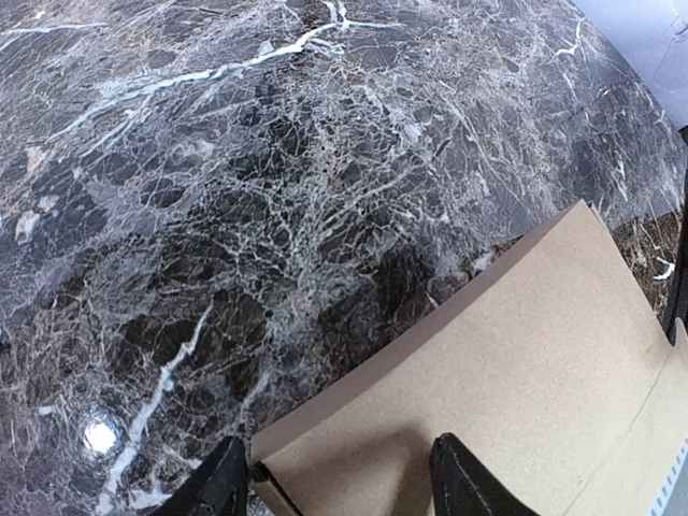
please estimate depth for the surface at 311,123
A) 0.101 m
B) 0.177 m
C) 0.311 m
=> B
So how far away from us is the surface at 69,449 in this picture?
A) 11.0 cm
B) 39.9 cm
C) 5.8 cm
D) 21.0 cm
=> A
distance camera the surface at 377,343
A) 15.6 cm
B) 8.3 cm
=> A
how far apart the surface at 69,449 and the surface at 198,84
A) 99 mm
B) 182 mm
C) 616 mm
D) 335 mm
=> B
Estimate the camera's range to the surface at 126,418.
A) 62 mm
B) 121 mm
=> B
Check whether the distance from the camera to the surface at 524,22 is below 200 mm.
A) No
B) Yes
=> A
